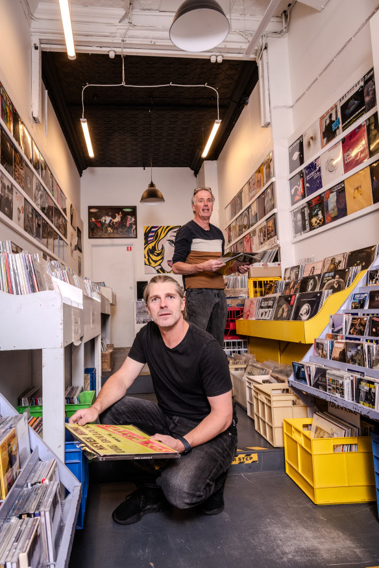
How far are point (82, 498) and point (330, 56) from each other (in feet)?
12.4

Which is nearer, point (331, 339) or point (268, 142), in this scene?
point (331, 339)

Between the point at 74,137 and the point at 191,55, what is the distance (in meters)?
2.94

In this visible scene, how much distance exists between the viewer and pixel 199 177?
834 centimetres

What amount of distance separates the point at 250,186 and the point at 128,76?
230 centimetres

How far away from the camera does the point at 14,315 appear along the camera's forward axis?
1360 mm

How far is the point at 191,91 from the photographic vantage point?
18.6 ft

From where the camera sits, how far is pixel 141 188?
828cm

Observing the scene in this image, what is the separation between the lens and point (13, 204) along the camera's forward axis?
324 cm

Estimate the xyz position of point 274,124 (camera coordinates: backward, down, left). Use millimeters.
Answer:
(-4215, -1770, -941)

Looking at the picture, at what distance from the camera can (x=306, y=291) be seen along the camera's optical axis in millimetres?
3086

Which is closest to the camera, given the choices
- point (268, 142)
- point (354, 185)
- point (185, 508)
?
point (185, 508)

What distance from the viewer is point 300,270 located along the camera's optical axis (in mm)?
3693

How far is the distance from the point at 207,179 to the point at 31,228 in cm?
464

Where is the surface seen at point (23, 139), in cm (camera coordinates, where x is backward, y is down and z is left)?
(-358, -136, 157)

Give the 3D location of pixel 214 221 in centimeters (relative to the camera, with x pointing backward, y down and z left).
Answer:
(-766, -126, -50)

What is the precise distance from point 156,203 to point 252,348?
11.9 ft

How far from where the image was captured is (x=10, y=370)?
224 centimetres

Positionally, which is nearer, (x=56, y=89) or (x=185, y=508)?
(x=185, y=508)

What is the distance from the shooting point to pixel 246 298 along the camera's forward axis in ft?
13.6

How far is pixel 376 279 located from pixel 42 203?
3660 mm

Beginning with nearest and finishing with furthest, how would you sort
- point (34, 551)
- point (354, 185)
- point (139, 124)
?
point (34, 551), point (354, 185), point (139, 124)

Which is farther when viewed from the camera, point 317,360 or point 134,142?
point 134,142
